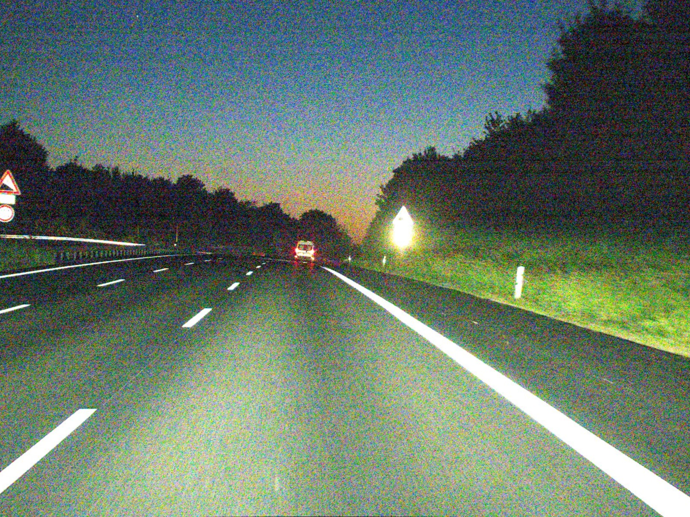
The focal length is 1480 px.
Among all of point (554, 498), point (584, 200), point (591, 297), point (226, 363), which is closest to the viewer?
point (554, 498)

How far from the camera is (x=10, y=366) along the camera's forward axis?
1637 centimetres

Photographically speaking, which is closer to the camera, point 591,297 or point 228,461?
point 228,461

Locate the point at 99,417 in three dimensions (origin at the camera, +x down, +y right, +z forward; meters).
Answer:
(1.30, -2.02, 12.15)

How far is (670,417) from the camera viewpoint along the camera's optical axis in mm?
12618

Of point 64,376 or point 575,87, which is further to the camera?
point 575,87

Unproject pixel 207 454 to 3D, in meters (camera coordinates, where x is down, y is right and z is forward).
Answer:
(1.35, -0.95, 10.24)

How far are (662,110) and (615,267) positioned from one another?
684 cm

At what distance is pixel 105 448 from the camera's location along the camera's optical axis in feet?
34.4

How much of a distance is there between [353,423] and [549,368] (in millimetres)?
5612

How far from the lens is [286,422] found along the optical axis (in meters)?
12.1

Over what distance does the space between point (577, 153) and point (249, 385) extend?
41884mm

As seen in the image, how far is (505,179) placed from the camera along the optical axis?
230 feet

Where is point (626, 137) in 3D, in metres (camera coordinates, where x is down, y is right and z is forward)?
(-3.83, 8.94, 47.08)

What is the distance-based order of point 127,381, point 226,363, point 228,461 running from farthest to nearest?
point 226,363 → point 127,381 → point 228,461

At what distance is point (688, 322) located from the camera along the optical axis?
23.5 meters

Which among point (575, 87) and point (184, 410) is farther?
point (575, 87)

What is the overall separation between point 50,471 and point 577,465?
348 cm

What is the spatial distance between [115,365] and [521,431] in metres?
6.78

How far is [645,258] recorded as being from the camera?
37167 mm

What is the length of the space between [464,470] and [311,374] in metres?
6.76

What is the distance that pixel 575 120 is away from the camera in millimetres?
60144

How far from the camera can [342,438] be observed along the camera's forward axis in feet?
36.5
